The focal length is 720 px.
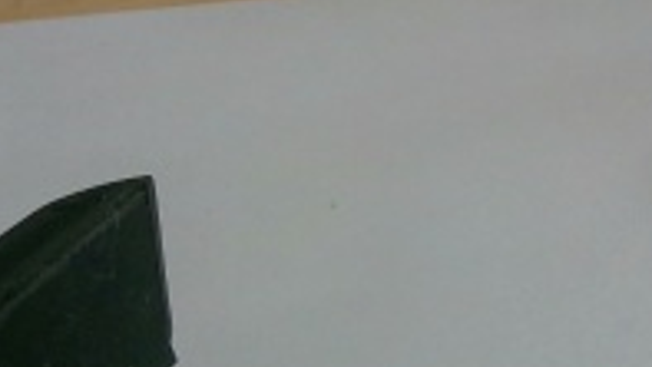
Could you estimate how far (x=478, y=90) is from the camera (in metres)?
0.34

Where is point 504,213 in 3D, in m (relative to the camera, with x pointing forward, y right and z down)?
(0.266, 0.068, 0.011)

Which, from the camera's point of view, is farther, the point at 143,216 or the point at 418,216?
the point at 418,216

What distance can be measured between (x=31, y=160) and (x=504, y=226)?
18.8 cm

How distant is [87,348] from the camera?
76 millimetres

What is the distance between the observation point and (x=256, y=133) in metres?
0.32

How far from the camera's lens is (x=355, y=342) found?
0.731ft

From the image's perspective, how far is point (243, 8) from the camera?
417 millimetres

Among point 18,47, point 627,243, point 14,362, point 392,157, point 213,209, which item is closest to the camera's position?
point 14,362

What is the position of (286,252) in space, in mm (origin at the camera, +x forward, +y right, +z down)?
(256, -12, 24)

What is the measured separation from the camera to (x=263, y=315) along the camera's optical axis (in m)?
0.23

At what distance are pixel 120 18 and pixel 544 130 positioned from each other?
0.24m

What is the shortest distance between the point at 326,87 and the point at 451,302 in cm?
14.6

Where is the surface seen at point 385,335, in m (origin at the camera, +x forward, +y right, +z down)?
(0.224, 0.019, 0.047)

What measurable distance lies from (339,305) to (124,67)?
7.46 inches

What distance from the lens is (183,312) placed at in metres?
0.24

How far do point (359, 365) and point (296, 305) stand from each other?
32 mm

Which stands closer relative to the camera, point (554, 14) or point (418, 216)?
point (418, 216)

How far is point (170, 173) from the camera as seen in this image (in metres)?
0.30

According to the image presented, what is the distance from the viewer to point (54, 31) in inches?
15.69

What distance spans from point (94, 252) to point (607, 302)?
0.633ft

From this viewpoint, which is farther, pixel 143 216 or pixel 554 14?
pixel 554 14

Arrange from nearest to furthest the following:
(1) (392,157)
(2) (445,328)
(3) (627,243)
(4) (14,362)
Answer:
(4) (14,362)
(2) (445,328)
(3) (627,243)
(1) (392,157)
